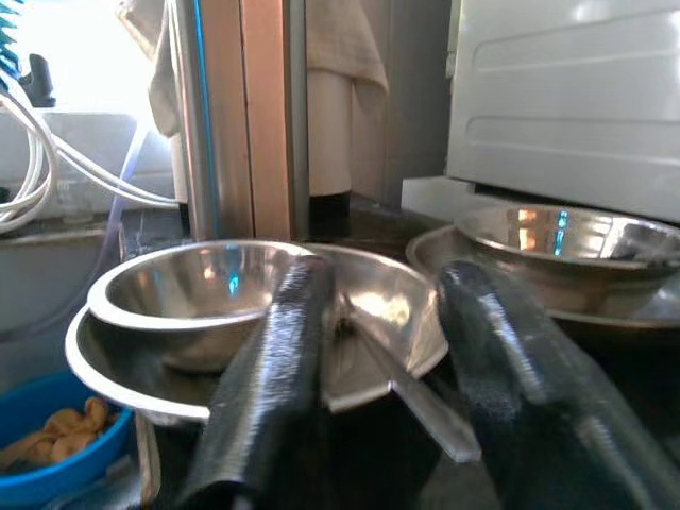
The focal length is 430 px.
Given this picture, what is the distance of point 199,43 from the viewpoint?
328mm

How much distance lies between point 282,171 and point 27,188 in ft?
1.013

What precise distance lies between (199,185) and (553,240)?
28.7cm

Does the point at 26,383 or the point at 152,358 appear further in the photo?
the point at 26,383

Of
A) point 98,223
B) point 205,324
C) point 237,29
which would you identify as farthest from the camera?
point 98,223

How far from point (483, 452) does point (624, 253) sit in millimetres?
272

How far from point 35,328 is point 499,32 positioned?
2.071 feet

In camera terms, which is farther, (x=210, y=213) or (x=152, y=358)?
(x=210, y=213)

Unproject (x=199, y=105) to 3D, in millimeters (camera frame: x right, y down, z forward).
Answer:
(-116, -116, 344)

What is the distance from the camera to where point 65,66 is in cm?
49.3

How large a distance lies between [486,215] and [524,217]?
33mm

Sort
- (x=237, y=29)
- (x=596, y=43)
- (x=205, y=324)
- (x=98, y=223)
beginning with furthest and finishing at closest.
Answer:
(x=98, y=223) → (x=596, y=43) → (x=237, y=29) → (x=205, y=324)

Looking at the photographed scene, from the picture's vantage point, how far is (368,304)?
258 mm

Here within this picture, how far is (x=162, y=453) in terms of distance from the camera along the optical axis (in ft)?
0.537

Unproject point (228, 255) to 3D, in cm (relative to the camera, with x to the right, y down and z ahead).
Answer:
(-7.0, 0.4, 26.2)

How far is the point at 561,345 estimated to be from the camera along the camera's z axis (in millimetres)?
63

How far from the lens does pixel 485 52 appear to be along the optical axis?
19.87 inches

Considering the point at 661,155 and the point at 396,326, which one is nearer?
the point at 396,326

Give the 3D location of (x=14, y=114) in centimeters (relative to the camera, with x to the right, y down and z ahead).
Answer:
(-28.5, -11.7, 36.6)

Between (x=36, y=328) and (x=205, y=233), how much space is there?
10.93 inches

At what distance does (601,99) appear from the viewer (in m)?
0.399

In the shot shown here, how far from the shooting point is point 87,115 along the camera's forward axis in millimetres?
496

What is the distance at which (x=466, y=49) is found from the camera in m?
0.527
